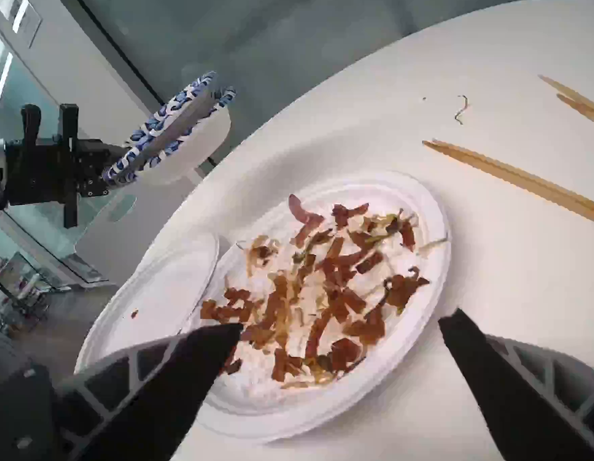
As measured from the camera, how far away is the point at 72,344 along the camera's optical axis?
2995mm

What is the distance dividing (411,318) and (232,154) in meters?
0.70

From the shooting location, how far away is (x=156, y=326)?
1.309ft

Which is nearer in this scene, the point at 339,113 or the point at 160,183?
the point at 160,183

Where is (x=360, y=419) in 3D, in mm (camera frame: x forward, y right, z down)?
(174, 34, 107)

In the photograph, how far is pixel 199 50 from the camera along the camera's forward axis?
1.05 metres

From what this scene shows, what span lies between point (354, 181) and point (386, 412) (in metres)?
0.22

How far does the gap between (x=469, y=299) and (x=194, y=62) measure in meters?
1.19

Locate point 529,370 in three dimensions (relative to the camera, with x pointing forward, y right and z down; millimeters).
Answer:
(67, 55, 33)

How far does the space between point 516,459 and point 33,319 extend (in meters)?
5.71

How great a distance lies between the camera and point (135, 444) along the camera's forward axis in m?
0.07

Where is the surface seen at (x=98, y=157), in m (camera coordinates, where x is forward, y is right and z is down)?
(0.383, -0.233, -0.086)

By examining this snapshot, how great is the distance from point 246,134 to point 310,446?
3.905ft

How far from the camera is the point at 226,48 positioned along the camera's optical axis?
101.7cm

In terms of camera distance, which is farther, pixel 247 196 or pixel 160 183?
pixel 247 196

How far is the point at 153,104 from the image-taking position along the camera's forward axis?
4.084 ft

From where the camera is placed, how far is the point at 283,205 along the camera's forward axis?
1.247ft

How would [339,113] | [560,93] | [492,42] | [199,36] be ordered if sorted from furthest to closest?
[199,36] > [339,113] > [492,42] > [560,93]

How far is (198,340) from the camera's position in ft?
0.31

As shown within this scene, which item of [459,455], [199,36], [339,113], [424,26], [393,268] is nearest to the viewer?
[459,455]

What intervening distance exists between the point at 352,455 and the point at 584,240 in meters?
0.18

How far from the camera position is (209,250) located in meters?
0.44

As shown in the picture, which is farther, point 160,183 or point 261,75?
point 261,75
